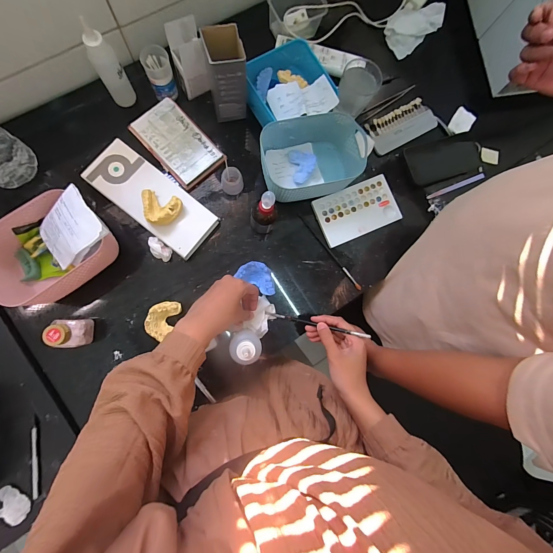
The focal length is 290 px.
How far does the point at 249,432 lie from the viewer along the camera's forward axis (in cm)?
35.8

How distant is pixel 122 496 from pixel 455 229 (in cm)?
48.7

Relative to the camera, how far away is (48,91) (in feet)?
1.75

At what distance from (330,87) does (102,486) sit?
62.1 cm

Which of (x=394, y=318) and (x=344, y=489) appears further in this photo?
(x=394, y=318)

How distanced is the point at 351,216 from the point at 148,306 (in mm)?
401

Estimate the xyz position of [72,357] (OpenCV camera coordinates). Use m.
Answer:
(-0.338, 0.134, 0.477)

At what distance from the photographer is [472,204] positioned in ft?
1.28

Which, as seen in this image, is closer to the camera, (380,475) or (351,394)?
(380,475)

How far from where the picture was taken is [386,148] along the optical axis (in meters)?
0.58

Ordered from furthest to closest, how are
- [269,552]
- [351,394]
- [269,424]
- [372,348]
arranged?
[372,348], [351,394], [269,424], [269,552]

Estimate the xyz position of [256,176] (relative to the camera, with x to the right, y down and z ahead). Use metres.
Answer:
(-0.038, -0.189, 0.541)

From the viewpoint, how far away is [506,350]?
35.6cm

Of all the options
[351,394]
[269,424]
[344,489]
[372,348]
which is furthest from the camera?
[372,348]

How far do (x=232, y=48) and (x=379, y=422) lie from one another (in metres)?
0.59

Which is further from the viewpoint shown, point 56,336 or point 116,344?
point 116,344

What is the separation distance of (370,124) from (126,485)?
2.220 ft

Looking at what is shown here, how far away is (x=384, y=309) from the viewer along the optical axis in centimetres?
55.8

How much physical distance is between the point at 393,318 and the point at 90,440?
0.48m

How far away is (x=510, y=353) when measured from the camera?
352mm

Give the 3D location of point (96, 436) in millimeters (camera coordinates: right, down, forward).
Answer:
(-170, 151, 271)

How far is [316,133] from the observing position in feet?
1.70

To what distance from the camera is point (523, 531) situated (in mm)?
290
